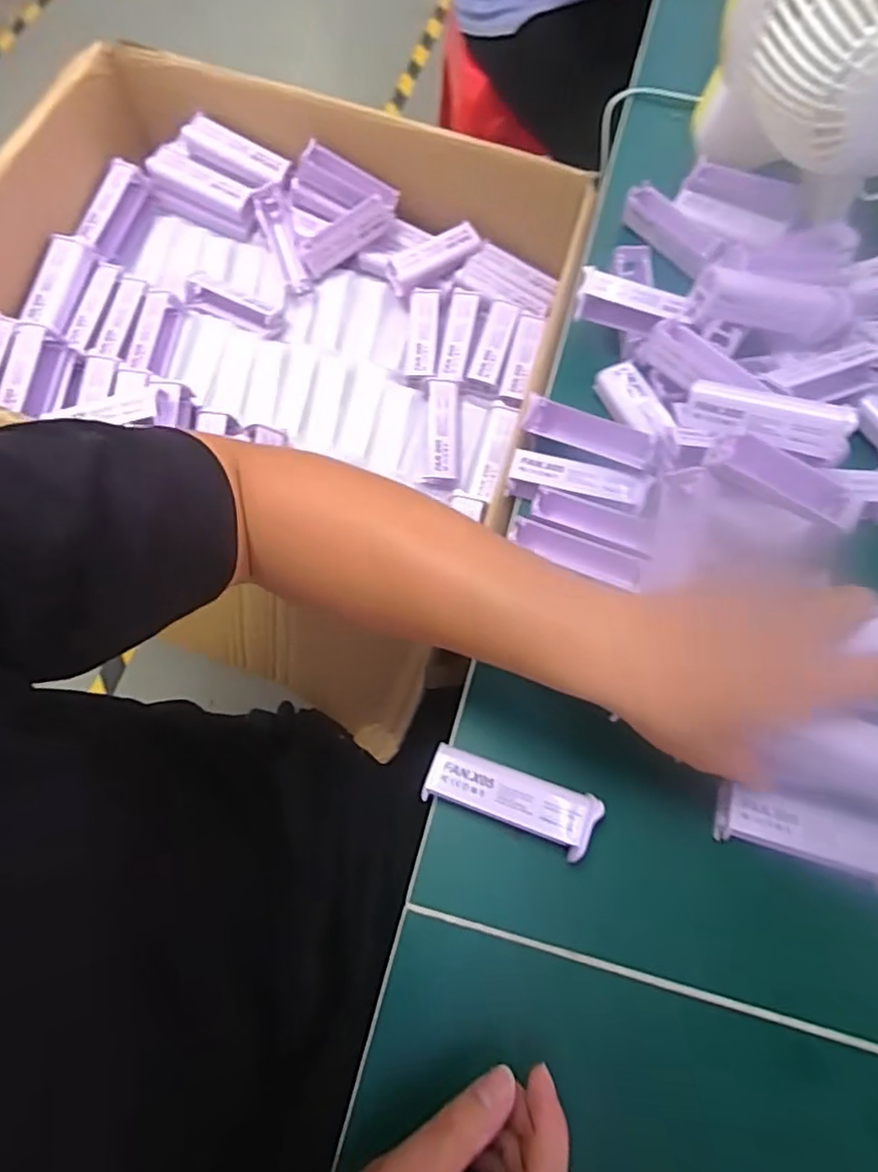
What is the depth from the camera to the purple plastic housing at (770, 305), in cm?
47.8
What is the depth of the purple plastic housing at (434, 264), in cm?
65.6
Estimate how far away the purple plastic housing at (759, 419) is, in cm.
42.6
